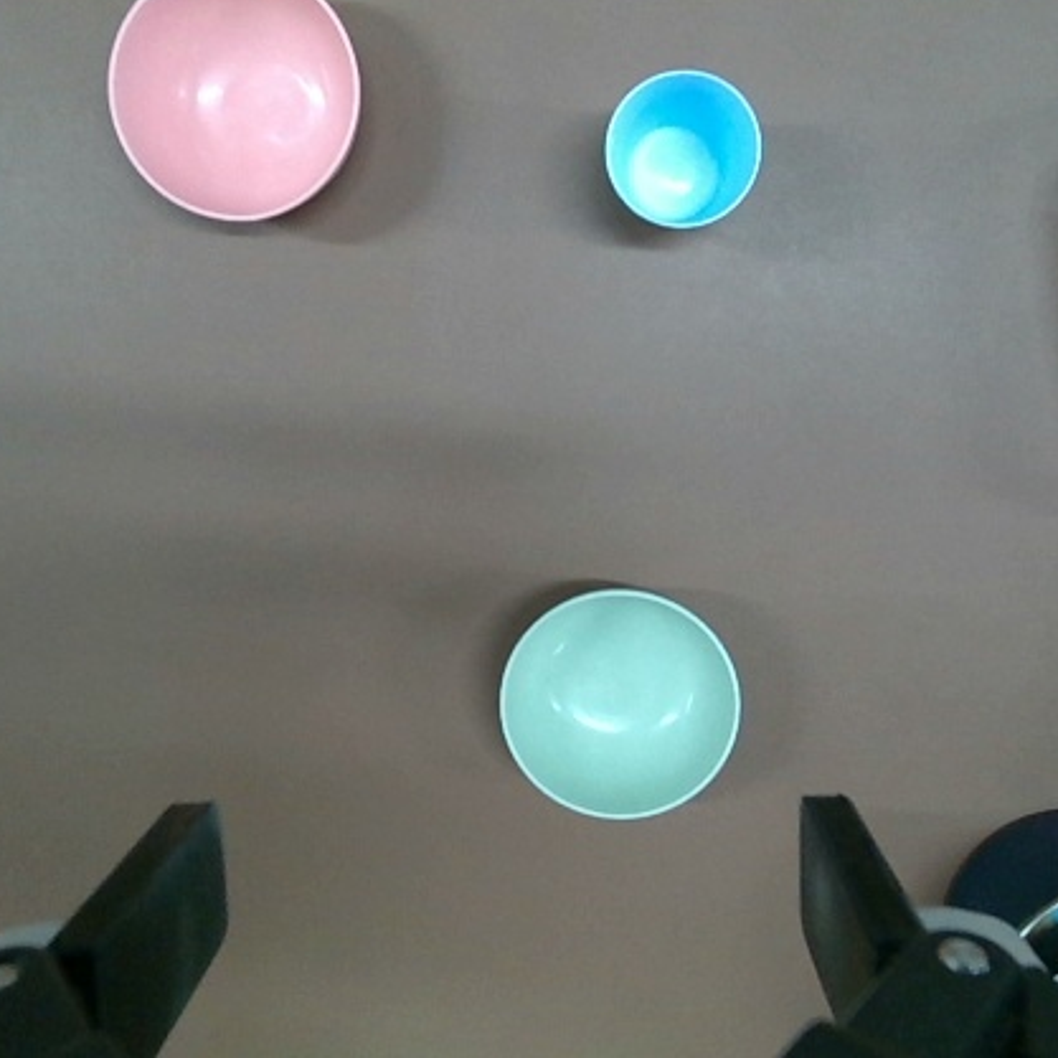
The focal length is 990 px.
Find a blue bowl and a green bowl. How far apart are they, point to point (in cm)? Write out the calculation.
Blue bowl: at (683, 133), depth ≈ 55.1 cm
Green bowl: at (620, 701), depth ≈ 60.0 cm
Gap across the image ≈ 33.3 cm
Depth gap = 60.0 − 55.1 = 4.9 cm
Distance = √(gap across the image² + depth gap²) = √(33.3² + 4.9²) = 33.7 cm
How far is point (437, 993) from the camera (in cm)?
63.8
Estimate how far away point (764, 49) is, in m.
0.549
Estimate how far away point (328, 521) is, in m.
0.597
